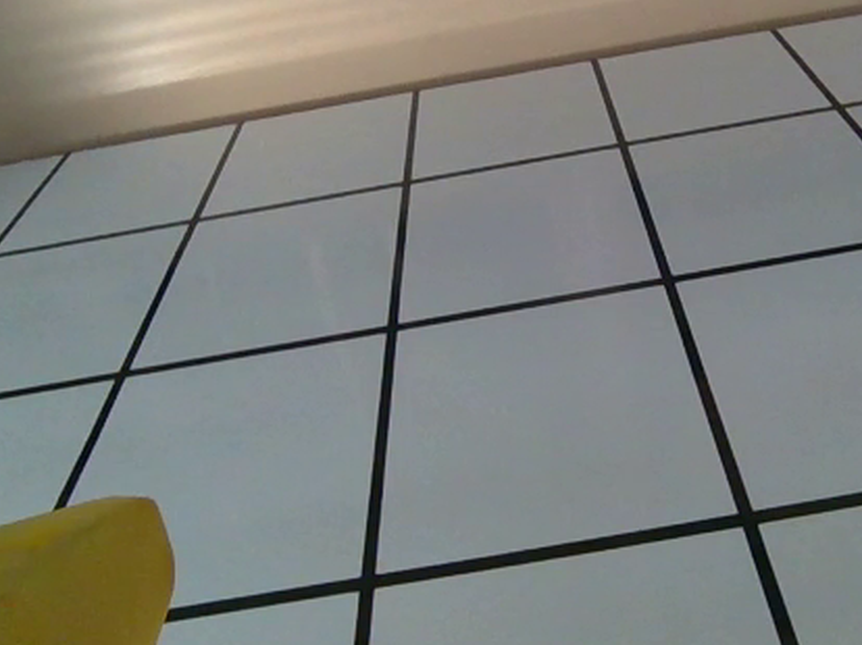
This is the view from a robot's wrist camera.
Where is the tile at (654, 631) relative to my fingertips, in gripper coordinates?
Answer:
0.9 in right, then 3.8 in down, then 2.5 in forward
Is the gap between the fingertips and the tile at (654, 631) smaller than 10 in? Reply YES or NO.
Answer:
YES
